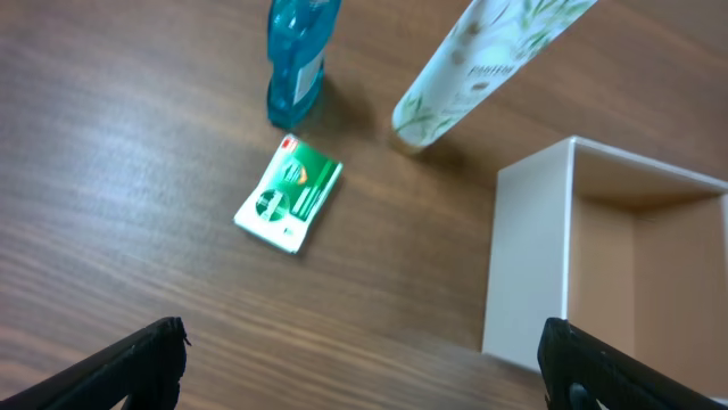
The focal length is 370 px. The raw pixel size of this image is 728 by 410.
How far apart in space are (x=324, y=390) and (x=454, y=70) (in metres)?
0.267

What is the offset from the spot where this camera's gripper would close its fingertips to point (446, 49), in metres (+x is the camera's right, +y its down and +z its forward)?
(0.055, -0.136, 0.145)

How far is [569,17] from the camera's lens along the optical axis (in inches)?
7.91

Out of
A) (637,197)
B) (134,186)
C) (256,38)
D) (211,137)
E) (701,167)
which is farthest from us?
(701,167)

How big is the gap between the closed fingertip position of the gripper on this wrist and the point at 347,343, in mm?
239

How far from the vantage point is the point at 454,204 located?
371mm

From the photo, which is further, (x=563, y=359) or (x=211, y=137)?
(x=211, y=137)

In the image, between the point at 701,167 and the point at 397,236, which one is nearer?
the point at 397,236

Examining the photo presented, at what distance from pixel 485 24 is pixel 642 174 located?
23.4 centimetres

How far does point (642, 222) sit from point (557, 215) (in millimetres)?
207

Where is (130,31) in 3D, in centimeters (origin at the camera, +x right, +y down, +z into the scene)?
(-20.9, -15.6, 32.7)

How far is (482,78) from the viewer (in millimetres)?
244

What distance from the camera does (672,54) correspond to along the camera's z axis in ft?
1.639

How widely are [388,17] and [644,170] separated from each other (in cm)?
29.0

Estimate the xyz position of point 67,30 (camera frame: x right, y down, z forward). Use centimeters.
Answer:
(-25.5, -15.1, 31.4)

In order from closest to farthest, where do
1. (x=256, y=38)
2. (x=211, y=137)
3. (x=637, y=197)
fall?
(x=211, y=137) < (x=256, y=38) < (x=637, y=197)

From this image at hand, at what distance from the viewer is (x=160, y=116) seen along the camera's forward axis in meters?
0.318

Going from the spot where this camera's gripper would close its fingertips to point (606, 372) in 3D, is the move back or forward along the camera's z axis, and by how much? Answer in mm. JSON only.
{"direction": "back", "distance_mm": 26}

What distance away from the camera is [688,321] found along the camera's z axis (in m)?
0.335

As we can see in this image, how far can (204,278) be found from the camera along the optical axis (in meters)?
0.301

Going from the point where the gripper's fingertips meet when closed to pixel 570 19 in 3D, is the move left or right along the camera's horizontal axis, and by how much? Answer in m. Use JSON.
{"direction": "right", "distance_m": 0.116}

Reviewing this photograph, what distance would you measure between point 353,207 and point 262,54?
172mm

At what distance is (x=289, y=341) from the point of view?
1.008 feet

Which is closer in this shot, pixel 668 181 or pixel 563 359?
pixel 563 359

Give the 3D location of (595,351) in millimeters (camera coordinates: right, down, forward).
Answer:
(46, 29, 73)

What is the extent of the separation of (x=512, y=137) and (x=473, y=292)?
0.176 metres

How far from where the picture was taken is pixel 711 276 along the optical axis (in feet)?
1.082
